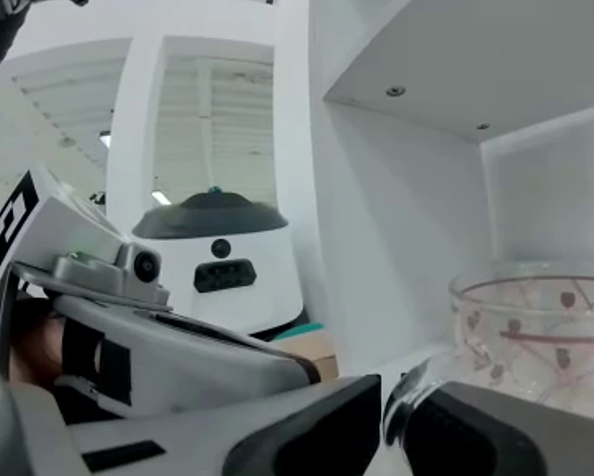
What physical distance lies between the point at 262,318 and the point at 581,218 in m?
0.776

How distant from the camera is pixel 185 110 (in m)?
2.631

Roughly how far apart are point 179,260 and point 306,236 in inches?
20.32

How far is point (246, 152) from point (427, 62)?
404.4 cm

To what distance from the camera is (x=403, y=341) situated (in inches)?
8.02

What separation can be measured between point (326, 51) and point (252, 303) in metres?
0.672

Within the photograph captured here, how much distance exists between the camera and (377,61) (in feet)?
0.465

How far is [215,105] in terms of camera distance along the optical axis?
260.0 centimetres

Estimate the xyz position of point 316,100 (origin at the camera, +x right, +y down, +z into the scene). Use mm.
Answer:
(11, -116, 200)

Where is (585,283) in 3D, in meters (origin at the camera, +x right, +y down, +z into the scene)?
(0.292, 0.045, 0.139)

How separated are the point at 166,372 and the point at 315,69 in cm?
24.3

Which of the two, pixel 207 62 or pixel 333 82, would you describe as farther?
pixel 207 62

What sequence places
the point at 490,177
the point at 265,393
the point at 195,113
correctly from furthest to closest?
the point at 195,113 > the point at 490,177 > the point at 265,393

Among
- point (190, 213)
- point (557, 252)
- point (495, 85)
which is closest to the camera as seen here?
point (495, 85)

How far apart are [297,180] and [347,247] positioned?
1002 mm

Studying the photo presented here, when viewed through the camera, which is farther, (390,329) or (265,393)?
(390,329)

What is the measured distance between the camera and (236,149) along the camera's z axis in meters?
3.676

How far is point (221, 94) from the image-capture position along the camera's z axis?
2416 mm

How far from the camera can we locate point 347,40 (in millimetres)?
204

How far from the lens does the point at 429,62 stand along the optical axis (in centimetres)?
13.4

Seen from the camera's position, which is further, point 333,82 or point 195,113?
point 195,113

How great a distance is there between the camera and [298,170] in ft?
3.716

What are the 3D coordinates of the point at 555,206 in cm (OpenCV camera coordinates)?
(28.8, -4.4, 18.0)
